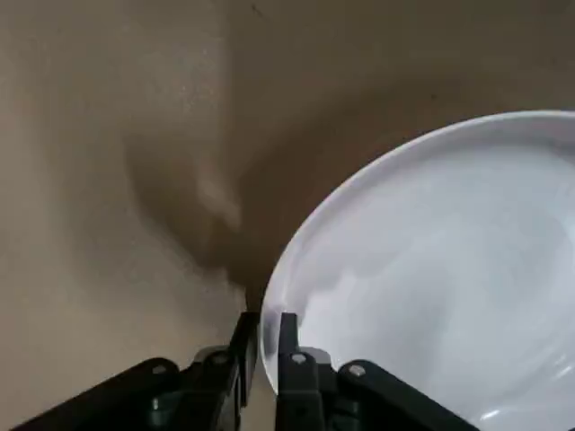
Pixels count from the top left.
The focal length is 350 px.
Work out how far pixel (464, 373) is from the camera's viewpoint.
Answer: roughly 17.9 cm
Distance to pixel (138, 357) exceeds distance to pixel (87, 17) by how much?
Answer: roughly 6.3 cm
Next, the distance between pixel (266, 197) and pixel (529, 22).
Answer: roughly 10.9 cm
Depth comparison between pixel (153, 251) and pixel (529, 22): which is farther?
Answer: pixel (153, 251)
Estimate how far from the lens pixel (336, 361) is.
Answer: roughly 16.7 cm
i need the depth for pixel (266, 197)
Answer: roughly 14.0 cm
